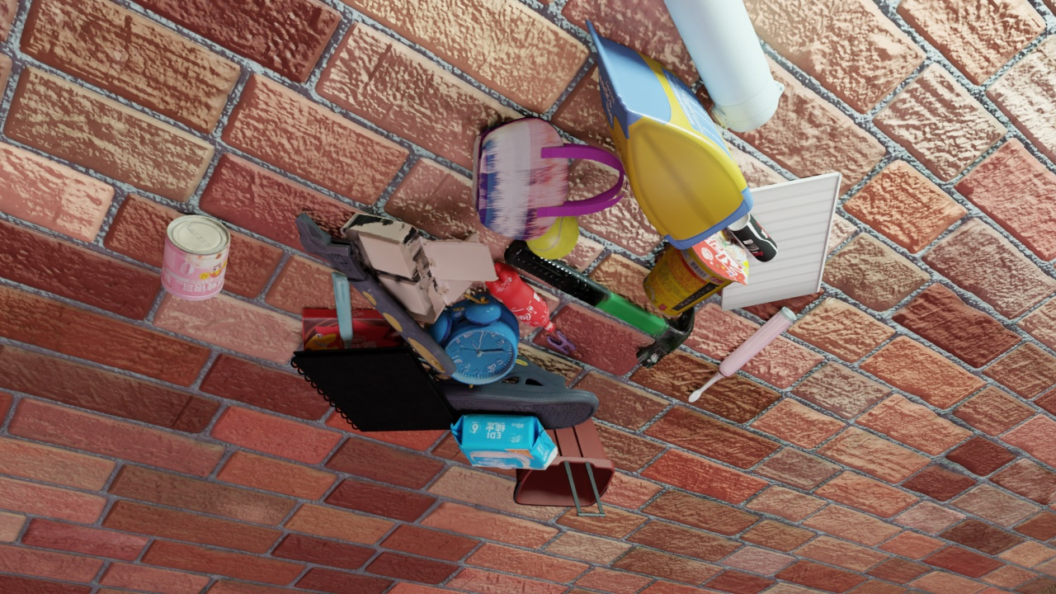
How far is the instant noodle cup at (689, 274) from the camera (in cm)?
97.4
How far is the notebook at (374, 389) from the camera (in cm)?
104.8
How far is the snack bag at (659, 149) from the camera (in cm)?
76.7
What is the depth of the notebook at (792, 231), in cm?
101.6
